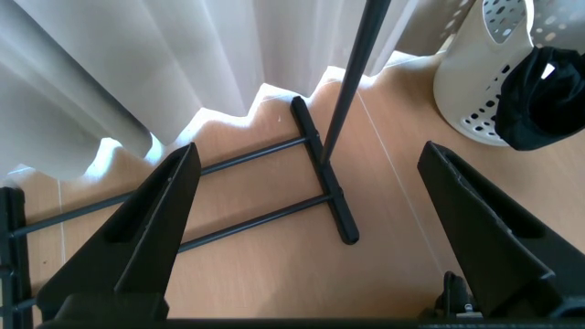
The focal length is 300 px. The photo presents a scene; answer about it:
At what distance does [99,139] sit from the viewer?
0.75m

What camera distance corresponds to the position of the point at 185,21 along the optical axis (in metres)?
0.48

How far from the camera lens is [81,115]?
2.072 ft

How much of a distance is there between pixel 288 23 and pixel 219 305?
2.026 feet

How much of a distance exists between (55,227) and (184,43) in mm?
569

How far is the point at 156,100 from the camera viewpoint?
62.5 cm

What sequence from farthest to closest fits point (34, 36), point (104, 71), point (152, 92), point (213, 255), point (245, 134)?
point (245, 134) → point (213, 255) → point (152, 92) → point (104, 71) → point (34, 36)

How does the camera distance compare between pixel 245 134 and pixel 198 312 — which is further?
pixel 245 134

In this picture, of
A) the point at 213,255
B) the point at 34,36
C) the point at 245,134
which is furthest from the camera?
the point at 245,134

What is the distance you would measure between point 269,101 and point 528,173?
72.4 cm

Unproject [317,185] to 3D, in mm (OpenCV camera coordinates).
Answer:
(73, 55, 768)

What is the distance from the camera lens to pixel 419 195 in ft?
2.50

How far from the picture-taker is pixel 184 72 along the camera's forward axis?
2.101ft

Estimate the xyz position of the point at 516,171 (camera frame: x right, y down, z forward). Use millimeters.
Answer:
(607, 19, 788)

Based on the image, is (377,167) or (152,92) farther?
(377,167)

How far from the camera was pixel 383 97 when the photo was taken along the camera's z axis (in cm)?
86.0

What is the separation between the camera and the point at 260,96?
2.776 ft

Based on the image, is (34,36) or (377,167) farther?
(377,167)

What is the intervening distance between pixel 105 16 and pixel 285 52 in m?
0.35

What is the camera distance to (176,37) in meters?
0.53

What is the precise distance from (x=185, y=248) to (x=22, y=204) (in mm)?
439

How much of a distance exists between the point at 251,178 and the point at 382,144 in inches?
14.21

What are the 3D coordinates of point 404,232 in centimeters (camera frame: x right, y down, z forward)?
(28.3, 16.7, 73.1)
